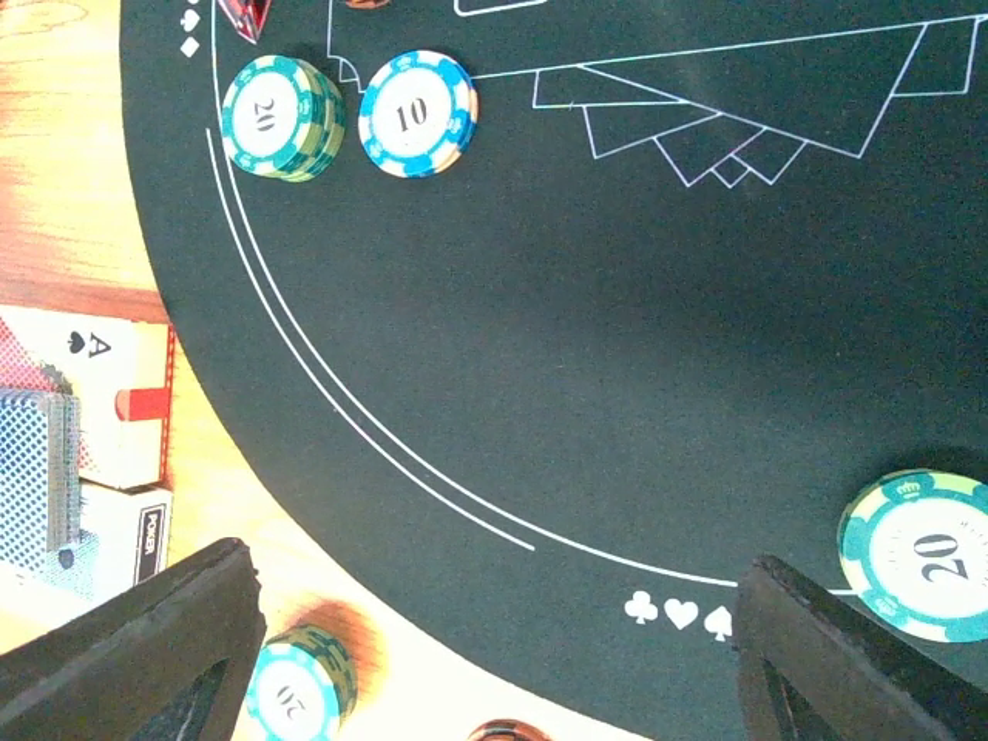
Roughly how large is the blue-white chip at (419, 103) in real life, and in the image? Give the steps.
Real size ≈ 4.0 cm
Edges: (409, 176), (427, 51)
Size in the image = sqrt((427 - 409)^2 + (176 - 51)^2) = 126 px
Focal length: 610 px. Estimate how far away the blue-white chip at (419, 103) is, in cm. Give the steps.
Distance = focal length * real size / size in the image = 610 * 4.0 / 126 = 19.4 cm
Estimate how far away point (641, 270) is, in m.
0.175
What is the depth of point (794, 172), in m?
0.159
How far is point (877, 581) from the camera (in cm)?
14.5
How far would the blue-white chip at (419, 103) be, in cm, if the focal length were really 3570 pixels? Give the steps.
Distance = focal length * real size / size in the image = 3570 * 4.0 / 126 = 113.3 cm
